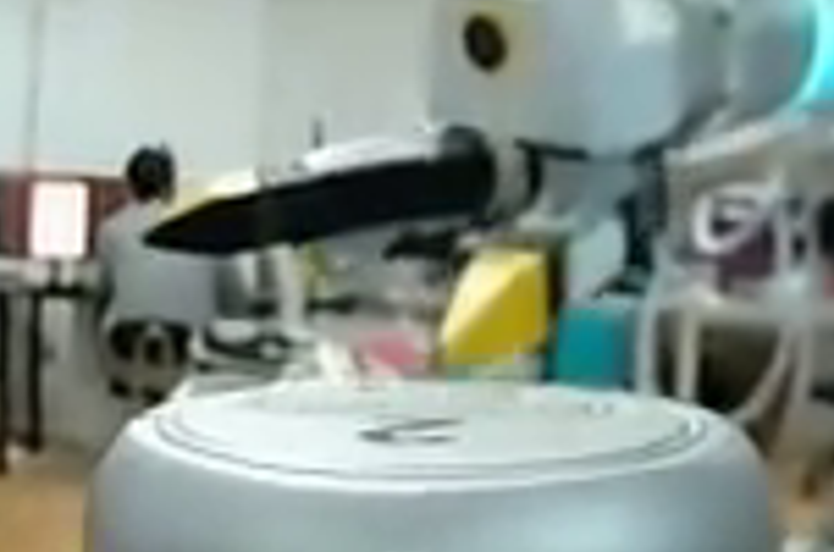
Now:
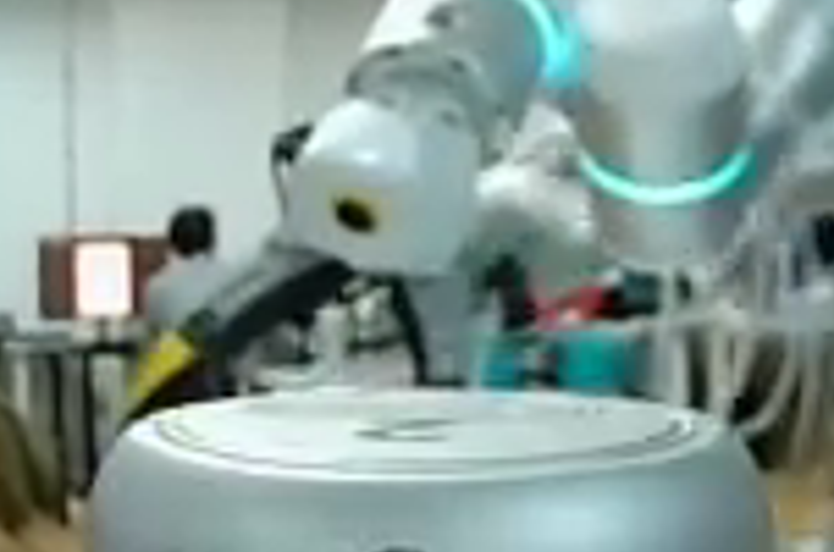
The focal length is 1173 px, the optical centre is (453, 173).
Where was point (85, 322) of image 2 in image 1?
[37, 263]
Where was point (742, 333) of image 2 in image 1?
[713, 319]
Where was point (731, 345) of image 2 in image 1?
[700, 329]
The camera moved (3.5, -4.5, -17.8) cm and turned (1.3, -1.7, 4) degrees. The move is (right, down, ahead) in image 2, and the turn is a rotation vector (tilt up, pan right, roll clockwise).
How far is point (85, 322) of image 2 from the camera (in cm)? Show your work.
Same point in image 1: (37, 263)
Lens distortion: too large to triangulate
Depth ≈ 474.1 cm
